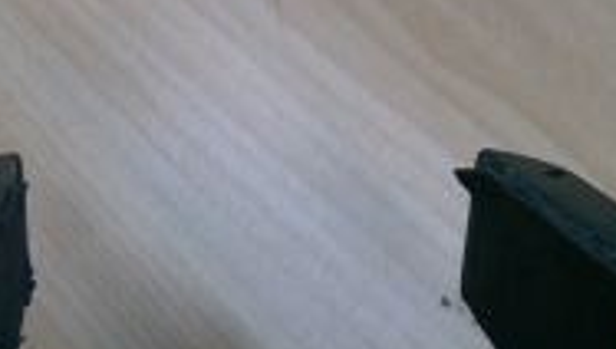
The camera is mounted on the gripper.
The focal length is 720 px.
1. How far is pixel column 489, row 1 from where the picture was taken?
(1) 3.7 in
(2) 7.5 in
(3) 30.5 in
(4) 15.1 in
(2)
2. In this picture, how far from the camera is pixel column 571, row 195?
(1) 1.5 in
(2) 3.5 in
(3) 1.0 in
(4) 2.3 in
(2)
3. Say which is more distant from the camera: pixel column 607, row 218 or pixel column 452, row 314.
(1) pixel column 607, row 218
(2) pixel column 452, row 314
(2)
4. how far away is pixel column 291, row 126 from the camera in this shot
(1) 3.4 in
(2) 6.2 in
(2)
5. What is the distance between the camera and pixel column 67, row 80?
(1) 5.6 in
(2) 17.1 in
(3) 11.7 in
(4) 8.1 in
(1)
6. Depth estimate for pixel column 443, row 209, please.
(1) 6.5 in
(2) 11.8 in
(1)
